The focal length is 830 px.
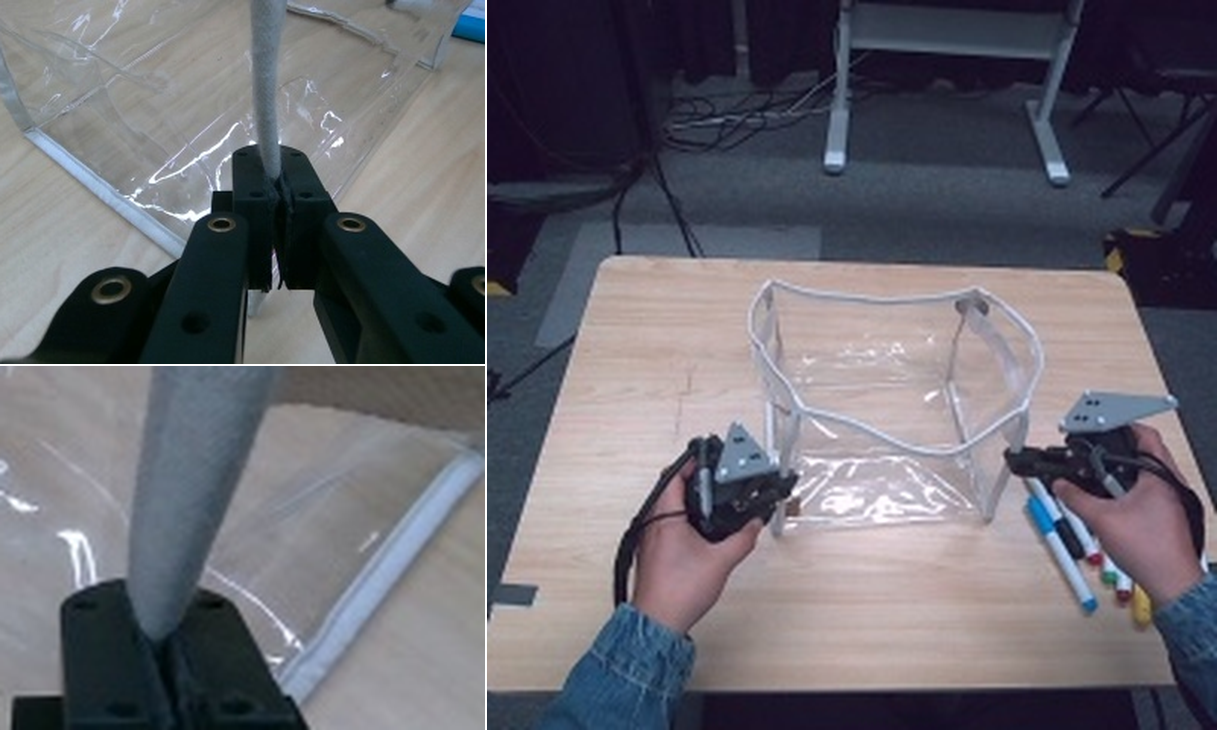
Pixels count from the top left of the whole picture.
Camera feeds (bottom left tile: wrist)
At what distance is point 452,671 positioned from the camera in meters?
0.261

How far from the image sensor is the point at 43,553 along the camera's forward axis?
0.848 ft

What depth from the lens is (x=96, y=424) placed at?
293 millimetres

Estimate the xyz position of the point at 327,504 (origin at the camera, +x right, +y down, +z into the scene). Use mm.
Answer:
(27, -14, 289)

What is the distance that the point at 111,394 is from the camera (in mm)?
302

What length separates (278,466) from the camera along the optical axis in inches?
11.64

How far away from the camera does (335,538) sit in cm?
28.2

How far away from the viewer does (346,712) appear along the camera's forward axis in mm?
247

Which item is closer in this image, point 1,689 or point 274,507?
point 1,689

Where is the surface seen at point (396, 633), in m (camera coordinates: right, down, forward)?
(0.045, 0.026, 0.265)

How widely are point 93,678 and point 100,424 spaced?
21.7cm

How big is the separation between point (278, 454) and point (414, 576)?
0.205 feet

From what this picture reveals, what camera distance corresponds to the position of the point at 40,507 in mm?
268

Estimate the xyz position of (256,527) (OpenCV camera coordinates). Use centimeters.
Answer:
(0.3, -0.7, 27.9)

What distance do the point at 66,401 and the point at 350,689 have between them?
14.2 centimetres

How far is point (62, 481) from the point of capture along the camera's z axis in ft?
0.906

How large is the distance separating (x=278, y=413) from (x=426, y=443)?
0.172ft

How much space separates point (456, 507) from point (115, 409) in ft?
0.399
